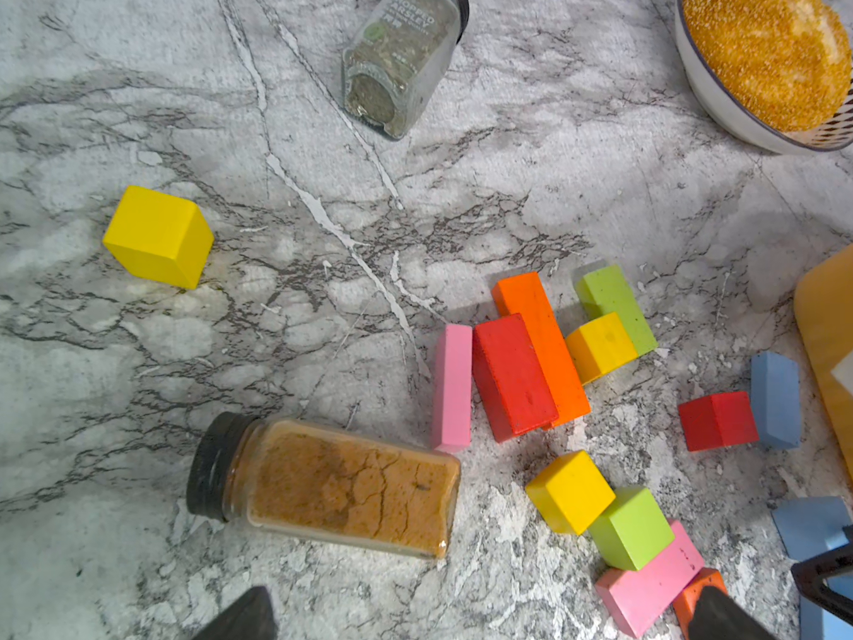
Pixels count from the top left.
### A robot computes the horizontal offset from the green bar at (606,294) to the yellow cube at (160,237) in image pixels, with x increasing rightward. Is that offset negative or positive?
Negative

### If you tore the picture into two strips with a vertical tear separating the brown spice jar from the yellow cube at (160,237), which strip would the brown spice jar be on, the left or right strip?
Right

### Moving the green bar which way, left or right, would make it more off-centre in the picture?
Right

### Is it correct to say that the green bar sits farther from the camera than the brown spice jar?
Yes

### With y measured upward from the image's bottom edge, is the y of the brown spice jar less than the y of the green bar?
Yes

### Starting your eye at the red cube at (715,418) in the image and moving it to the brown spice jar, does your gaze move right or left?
Left

